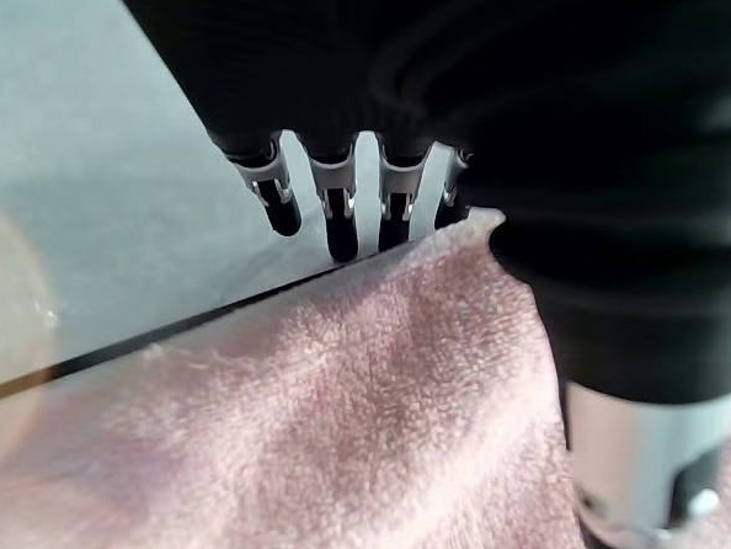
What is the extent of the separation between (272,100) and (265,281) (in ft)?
0.316

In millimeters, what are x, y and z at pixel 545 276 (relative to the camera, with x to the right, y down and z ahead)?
(27, 0, 57)

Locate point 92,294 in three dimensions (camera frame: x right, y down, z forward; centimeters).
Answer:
(-10.8, 0.8, 15.6)

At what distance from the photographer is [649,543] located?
0.062 meters

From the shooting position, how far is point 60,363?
0.156 meters

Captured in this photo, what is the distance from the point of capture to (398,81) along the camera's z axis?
5.5cm

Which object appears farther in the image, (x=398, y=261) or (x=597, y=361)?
(x=398, y=261)

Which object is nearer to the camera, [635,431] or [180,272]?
[635,431]

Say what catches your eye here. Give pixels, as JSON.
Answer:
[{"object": "cloth", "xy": [343, 447]}]

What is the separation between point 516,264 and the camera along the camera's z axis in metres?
0.062

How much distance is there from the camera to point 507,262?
2.51 inches

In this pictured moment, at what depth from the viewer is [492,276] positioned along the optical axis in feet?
0.496

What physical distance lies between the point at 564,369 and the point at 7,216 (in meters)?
0.202

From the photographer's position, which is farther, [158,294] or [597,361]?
[158,294]

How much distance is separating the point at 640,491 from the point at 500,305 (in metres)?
0.094

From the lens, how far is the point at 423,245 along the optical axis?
15.4 centimetres

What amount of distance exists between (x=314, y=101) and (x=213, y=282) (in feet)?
0.357

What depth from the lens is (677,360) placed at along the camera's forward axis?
0.049 meters
